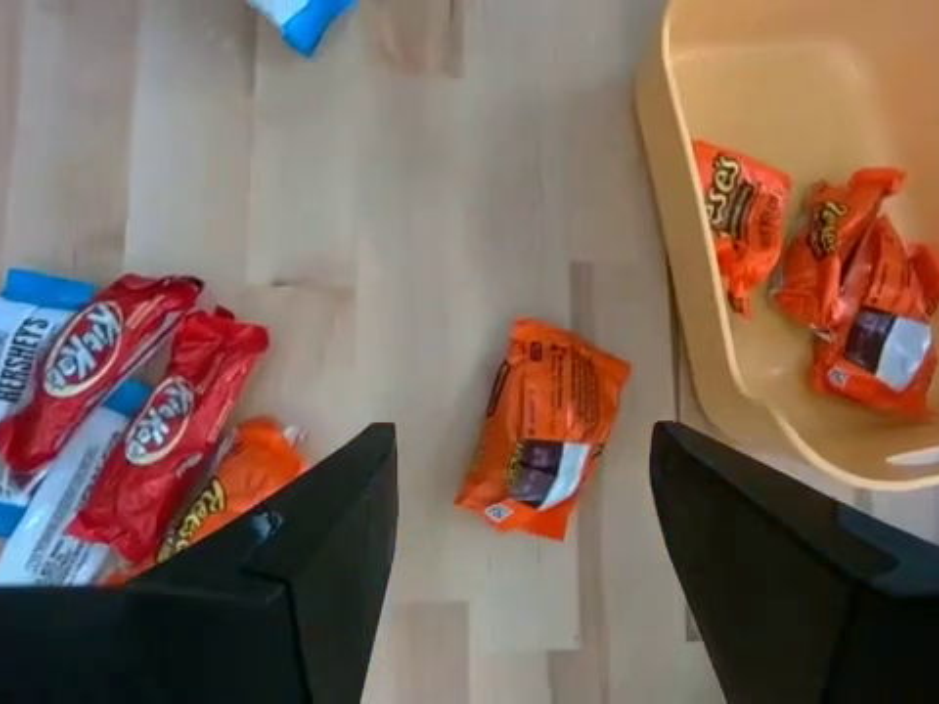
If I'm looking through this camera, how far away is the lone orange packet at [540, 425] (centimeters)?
24 cm.
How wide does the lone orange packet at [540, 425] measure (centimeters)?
5 cm.
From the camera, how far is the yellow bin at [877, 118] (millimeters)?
291 mm.
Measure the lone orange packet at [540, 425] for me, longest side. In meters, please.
0.08 m.
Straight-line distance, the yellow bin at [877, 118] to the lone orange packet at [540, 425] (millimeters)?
217 mm.
